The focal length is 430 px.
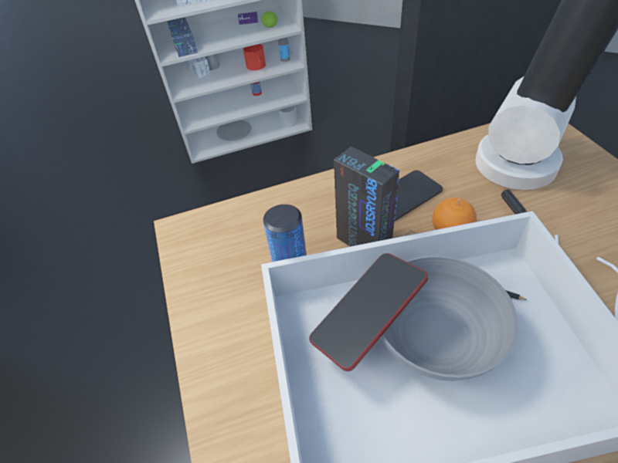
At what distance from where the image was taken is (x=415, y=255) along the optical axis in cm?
64.4

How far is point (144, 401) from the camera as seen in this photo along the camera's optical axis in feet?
4.14

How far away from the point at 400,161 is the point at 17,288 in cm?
147.8

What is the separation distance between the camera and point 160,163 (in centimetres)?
201.0

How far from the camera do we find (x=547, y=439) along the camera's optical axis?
1.626 ft

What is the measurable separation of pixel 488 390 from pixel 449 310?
0.373ft

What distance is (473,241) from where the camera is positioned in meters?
0.65

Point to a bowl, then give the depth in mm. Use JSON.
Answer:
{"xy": [453, 322], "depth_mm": 598}

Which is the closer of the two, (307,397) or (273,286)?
(307,397)

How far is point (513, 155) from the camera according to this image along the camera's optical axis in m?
0.74

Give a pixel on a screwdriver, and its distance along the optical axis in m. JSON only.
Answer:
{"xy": [513, 202], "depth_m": 0.728}

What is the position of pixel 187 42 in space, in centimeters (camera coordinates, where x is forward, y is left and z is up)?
(164.1, 45.9, 71.3)

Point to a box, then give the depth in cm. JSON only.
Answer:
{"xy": [364, 197], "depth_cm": 60.3}

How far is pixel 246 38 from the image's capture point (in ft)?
5.70

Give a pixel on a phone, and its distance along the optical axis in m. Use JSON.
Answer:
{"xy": [368, 310], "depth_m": 0.541}

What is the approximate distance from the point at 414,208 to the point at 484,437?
37.5cm

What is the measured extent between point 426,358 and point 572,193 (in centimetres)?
42.7

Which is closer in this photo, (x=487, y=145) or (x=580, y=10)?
(x=580, y=10)

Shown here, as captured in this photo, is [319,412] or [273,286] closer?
[319,412]

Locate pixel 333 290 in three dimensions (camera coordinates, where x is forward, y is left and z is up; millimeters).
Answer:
(653, -37, -89)

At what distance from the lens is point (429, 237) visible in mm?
618
